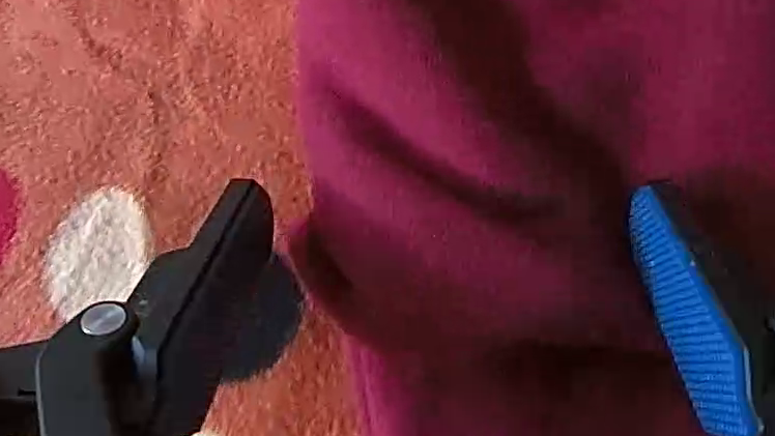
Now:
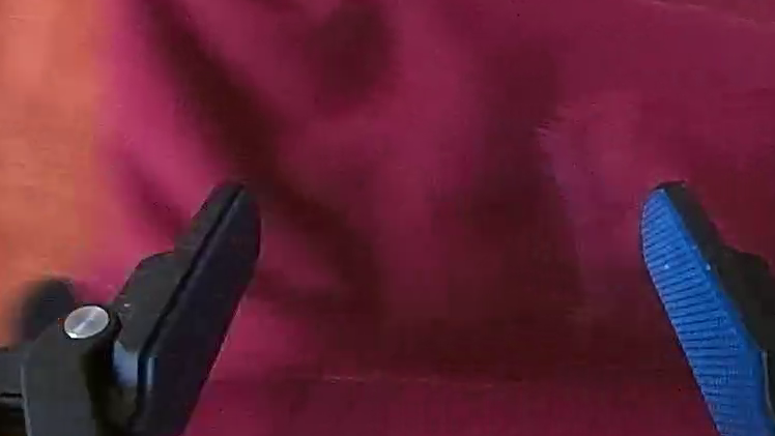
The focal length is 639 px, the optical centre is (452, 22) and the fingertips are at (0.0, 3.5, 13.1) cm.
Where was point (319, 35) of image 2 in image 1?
out of view
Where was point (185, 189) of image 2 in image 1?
[408, 112]
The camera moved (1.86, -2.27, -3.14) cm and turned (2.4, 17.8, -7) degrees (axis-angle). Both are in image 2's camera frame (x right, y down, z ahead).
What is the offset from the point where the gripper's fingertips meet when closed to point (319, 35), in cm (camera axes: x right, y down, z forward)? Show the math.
Same point in image 1: out of view, so can't triangulate
Estimated depth ~ 16.4 cm
Right of the camera = (x - centre x) * depth / focal length = (319 - 452) * 16.4 / 639 = -3.4 cm
Down from the camera = (y - centre y) * depth / focal length = (35 - 22) * 16.4 / 639 = 0.3 cm
From the fingertips = (right, down, depth) - fingertips = (-3.4, 0.3, 16.4) - (0.0, 3.5, 13.1) = (-3.4, -3.2, 3.3) cm
Between the fingers? no
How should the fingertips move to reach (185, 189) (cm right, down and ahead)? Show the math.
Same point in image 1: (408, 112)
Lens distortion: too large to triangulate
Estimated depth ~ 14.7 cm
Right of the camera ~ -6.7 cm
Down from the camera ~ 4.2 cm
From the fingertips = (right, down, depth) - fingertips = (-6.7, 4.2, 14.7) - (0.0, 3.5, 13.1) = (-6.7, 0.7, 1.6) cm
Between the fingers? no
